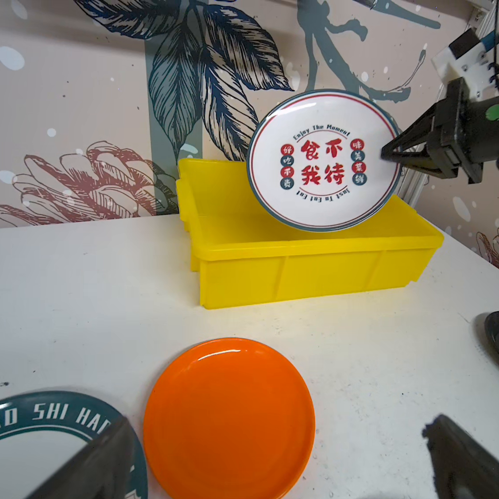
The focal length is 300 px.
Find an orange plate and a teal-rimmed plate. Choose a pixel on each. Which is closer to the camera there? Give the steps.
Orange plate: at (229, 427), depth ≈ 27.3 cm
Teal-rimmed plate: at (7, 459), depth ≈ 22.3 cm
Compare the depths: 22.3 < 27.3
Closer to the camera: teal-rimmed plate
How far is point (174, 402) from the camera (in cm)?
27.6
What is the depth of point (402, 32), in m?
0.58
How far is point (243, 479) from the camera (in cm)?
24.3
